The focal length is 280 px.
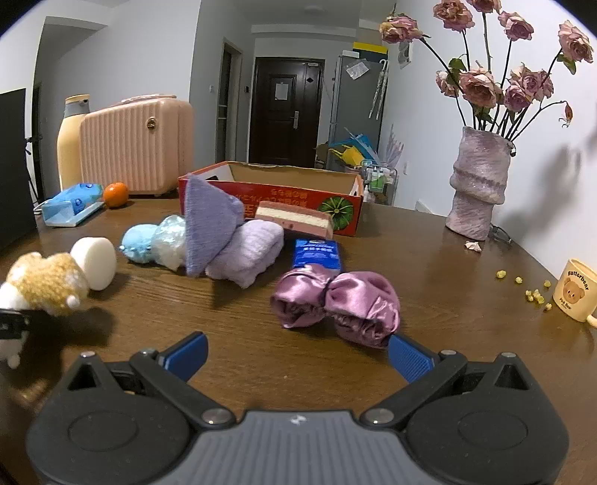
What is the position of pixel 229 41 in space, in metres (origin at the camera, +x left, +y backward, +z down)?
(0.924, -2.651, -3.011)

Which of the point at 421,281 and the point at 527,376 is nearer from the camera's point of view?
the point at 527,376

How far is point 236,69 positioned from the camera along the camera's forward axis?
3253 mm

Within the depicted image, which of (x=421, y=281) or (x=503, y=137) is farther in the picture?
(x=503, y=137)

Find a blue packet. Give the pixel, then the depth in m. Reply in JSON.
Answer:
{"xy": [317, 254], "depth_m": 0.322}

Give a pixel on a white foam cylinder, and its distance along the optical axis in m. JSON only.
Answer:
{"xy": [95, 263], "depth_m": 0.242}

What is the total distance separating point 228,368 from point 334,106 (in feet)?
9.92

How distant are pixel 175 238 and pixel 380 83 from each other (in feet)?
9.93

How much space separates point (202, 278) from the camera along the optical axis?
0.31 m

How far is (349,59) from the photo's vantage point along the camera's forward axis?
7.513 ft

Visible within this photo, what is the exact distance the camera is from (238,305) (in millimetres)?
271

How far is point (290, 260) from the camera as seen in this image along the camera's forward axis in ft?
1.18

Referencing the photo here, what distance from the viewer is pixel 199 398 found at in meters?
0.06

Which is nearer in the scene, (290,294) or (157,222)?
(290,294)

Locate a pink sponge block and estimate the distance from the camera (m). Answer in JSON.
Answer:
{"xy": [294, 218], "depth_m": 0.351}

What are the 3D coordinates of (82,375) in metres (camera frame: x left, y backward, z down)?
(0.069, -0.063, 0.034)

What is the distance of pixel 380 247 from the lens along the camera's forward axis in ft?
1.39

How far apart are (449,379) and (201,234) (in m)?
0.23

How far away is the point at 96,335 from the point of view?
20.3 centimetres

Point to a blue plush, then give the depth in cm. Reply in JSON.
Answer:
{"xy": [139, 243], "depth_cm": 30.5}

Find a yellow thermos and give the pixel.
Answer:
(71,146)

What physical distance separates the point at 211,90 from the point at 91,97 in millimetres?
1568

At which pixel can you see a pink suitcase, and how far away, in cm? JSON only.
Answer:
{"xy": [134, 146], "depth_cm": 50.4}
